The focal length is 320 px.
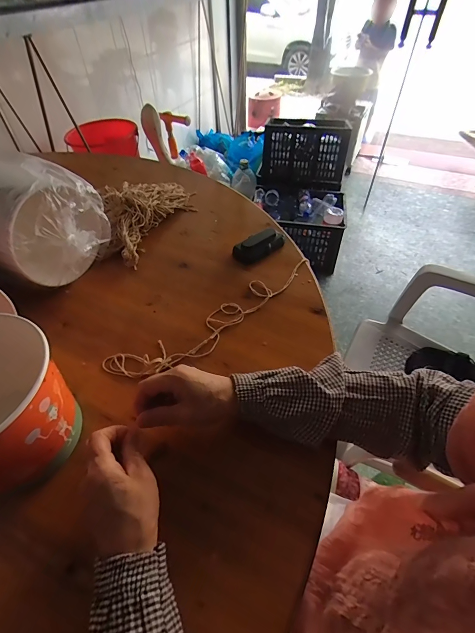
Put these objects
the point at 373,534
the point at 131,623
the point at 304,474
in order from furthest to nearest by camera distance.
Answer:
the point at 373,534 > the point at 304,474 > the point at 131,623

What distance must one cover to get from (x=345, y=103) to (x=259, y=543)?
2572 mm

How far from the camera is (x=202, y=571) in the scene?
0.304 metres

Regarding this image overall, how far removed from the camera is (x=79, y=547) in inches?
12.40

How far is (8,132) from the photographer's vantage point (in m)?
1.243

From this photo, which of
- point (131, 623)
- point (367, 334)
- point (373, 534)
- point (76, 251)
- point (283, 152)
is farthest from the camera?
point (283, 152)

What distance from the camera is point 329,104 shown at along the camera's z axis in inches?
86.82

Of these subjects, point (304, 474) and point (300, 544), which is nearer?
point (300, 544)

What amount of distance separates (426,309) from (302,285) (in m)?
1.242

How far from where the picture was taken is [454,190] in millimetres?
2299

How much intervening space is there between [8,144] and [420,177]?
2565 mm

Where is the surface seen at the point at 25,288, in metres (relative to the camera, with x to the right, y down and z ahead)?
(-0.347, -0.046, 0.525)

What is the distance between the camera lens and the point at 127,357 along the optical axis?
0.464m

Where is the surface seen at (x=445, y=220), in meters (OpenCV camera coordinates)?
(1.308, -0.603, 2.019)

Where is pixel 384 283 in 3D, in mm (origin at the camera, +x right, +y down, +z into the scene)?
(752, -167, 1642)

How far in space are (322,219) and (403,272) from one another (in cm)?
56.2

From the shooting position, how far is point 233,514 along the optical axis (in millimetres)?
338

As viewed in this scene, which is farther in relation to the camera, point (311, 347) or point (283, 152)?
point (283, 152)

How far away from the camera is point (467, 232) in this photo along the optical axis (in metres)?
1.959

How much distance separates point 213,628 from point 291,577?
0.267 ft

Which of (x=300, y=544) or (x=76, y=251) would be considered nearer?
(x=300, y=544)

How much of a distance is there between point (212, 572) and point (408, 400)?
26.2 cm

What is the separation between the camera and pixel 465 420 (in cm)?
29.2
